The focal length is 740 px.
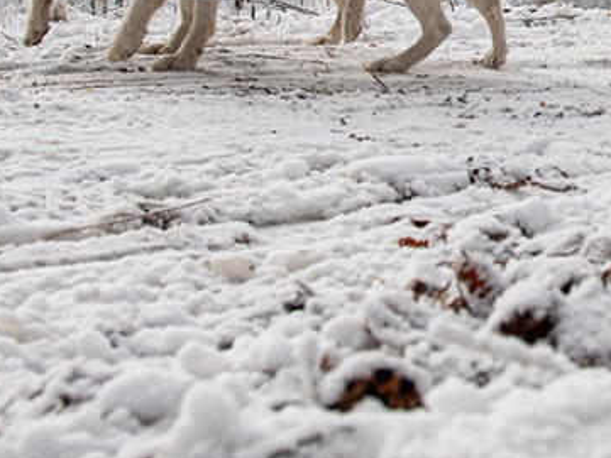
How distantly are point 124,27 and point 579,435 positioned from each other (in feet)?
15.3

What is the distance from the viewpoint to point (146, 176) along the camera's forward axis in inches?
101

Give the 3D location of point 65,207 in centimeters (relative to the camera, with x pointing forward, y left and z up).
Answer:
(230, 64, 6)

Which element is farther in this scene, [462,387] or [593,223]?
[593,223]

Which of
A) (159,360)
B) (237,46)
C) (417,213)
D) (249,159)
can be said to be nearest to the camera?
(159,360)

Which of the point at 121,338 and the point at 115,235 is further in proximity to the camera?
the point at 115,235

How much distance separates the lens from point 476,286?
1.41 metres

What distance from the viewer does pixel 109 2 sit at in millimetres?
19161

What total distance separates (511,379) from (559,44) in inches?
252

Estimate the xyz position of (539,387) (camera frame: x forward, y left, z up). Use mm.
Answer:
(1082, -356, -245)

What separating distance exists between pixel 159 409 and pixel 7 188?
1449 millimetres

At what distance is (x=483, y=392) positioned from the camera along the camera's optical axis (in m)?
1.06

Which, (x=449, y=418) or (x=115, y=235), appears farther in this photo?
(x=115, y=235)

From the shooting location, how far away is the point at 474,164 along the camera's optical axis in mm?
2506

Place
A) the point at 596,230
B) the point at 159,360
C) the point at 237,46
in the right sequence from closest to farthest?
1. the point at 159,360
2. the point at 596,230
3. the point at 237,46

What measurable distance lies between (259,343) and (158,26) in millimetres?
8929

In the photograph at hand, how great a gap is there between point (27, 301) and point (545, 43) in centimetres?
626

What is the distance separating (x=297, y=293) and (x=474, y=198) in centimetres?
83

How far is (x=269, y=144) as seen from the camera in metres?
2.94

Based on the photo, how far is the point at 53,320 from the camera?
157cm

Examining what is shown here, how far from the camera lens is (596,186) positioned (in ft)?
7.24

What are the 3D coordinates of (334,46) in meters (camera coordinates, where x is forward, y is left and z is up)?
(6.42, -0.28, 1.57)

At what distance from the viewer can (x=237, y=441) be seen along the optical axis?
1.05m
